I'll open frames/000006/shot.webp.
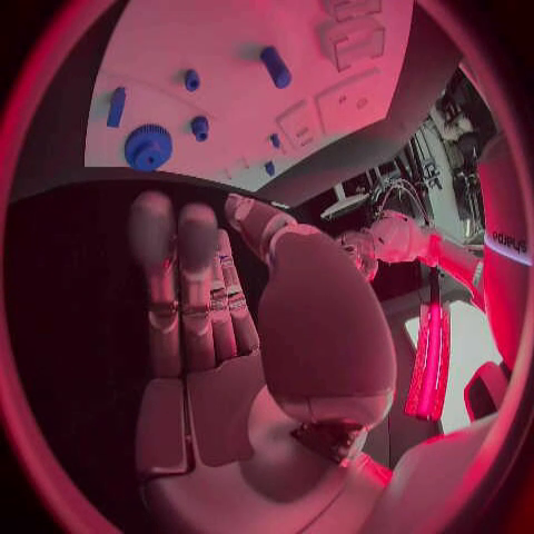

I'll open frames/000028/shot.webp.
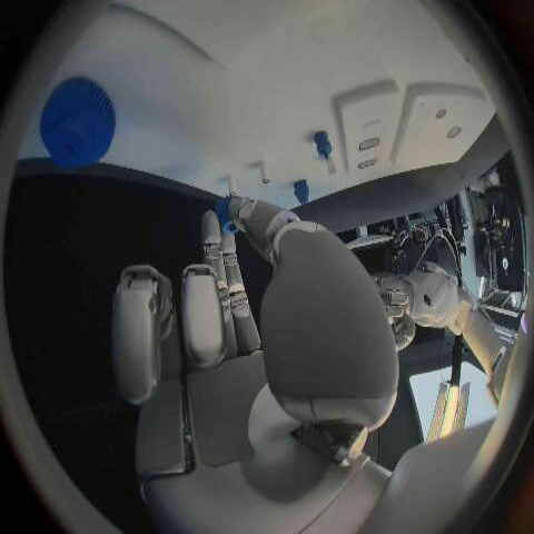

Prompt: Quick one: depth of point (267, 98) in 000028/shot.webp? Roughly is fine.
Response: 8 centimetres

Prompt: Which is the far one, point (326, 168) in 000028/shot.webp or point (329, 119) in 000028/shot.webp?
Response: point (326, 168) in 000028/shot.webp

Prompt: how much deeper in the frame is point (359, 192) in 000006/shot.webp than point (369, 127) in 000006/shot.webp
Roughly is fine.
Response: 112 centimetres

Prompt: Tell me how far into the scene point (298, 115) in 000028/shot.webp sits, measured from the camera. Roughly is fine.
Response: 9 centimetres

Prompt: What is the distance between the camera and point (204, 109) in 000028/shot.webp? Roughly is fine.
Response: 8 centimetres

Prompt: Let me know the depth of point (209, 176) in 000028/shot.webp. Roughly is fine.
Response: 15 centimetres

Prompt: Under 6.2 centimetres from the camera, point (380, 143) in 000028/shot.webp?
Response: nope

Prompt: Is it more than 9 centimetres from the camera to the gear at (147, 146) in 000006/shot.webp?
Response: yep

